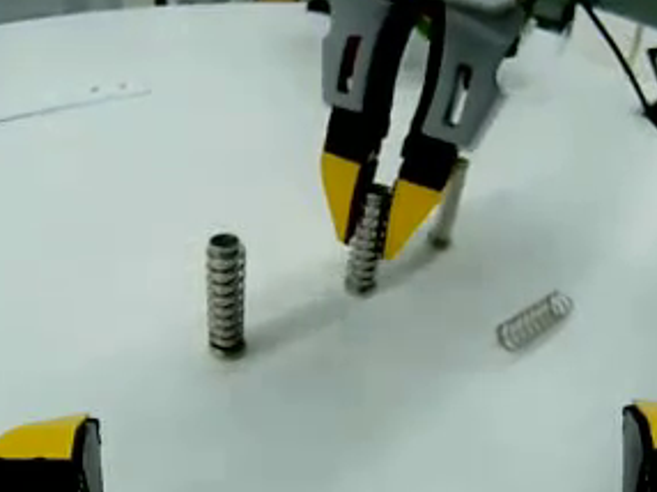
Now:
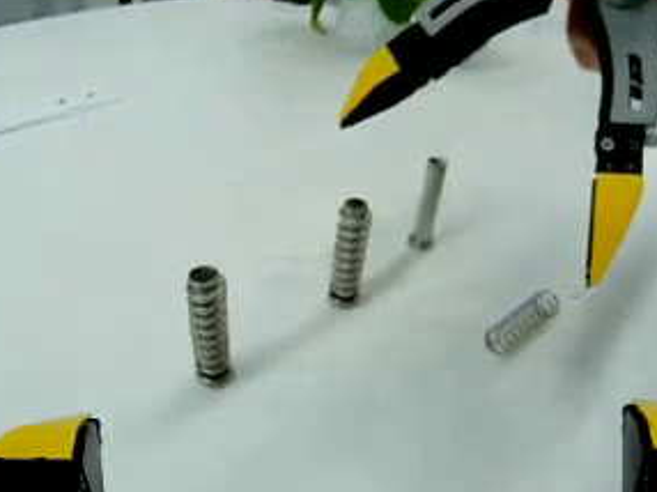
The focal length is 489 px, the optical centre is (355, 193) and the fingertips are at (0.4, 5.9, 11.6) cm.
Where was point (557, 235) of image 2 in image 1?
[572, 240]
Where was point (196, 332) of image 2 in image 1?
[212, 300]
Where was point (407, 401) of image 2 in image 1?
[417, 390]
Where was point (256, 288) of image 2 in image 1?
[273, 276]
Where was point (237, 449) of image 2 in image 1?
[245, 427]
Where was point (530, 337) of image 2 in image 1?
[542, 336]
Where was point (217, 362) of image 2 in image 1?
[231, 333]
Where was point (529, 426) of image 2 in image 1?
[538, 425]
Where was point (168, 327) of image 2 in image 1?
[184, 305]
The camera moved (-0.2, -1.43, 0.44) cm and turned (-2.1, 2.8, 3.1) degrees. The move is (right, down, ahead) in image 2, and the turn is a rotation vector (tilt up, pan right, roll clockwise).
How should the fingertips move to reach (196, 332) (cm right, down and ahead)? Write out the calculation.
Same point in image 1: (212, 300)
Lens distortion: large, but it mostly cancels out here
Without the rotation = (212, 300) rotated by (2.1, -2.8, -3.1) degrees = (192, 291)
Disparity in y = 291 - 332 = -41 px
Pixels from centre = 291 - 193 = 98 px
Depth = (focal length * move down - pixels from centre * move ahead) / disparity = (489 * (-1.43) - 98 * 0.44) / (-41) = (-699.27 - 43.12) / (-41) = -742.39 / (-41) = 18.1 cm
Right of the camera ~ -6.3 cm
Down from the camera ~ 5.5 cm
From the fingertips = (right, down, depth) - fingertips = (-6.3, 5.5, 18.1) - (0.4, 5.9, 11.6) = (-6.7, -0.4, 6.5) cm
Between the fingers? no
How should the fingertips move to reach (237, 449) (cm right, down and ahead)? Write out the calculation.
Same point in image 1: (245, 427)
Lens distortion: too large to triangulate
Depth by eye ~ 16.9 cm
Right of the camera ~ -4.6 cm
Down from the camera ~ 10.1 cm
From the fingertips = (right, down, depth) - fingertips = (-4.6, 10.1, 16.9) - (0.4, 5.9, 11.6) = (-5.0, 4.2, 5.3) cm
Between the fingers? no
